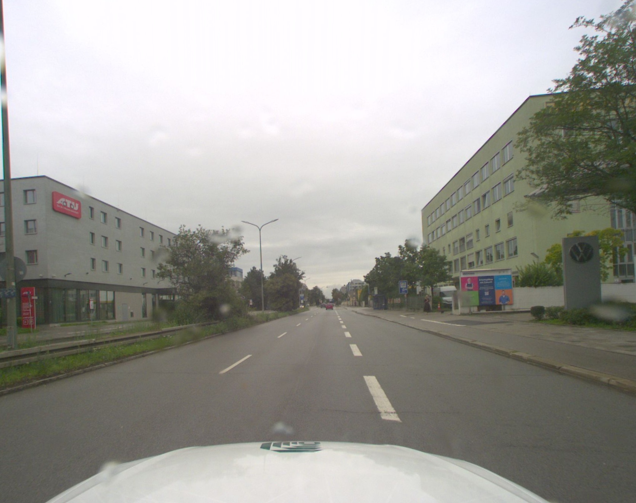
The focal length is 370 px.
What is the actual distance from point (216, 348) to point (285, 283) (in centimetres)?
3900

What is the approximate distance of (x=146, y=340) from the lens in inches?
460

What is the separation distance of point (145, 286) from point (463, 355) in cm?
5421

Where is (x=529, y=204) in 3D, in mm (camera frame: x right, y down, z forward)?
(8939, -1852, 16966)

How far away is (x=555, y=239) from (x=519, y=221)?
430 cm

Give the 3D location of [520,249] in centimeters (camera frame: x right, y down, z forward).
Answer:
(1977, 8, 3861)

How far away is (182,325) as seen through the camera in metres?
15.5

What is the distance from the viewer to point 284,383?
6.72 m

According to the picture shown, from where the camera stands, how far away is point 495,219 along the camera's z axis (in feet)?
145

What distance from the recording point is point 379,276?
5783 centimetres

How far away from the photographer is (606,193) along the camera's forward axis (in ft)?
49.8

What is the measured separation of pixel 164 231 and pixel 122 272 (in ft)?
51.8

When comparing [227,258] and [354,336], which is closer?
[354,336]

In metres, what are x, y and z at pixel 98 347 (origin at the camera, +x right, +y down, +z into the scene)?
(-6.02, 2.58, 9.30)

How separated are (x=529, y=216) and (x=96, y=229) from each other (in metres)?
47.9

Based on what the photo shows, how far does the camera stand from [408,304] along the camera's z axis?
1796 inches

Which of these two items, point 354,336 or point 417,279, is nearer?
point 354,336

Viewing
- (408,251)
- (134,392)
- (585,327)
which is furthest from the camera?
(408,251)

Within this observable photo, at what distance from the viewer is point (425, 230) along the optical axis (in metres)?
75.5

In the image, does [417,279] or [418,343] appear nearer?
[418,343]

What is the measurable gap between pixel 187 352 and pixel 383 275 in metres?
56.7

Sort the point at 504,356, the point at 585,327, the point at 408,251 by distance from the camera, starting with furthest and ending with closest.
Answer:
the point at 408,251 > the point at 585,327 > the point at 504,356

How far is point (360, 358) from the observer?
987 centimetres
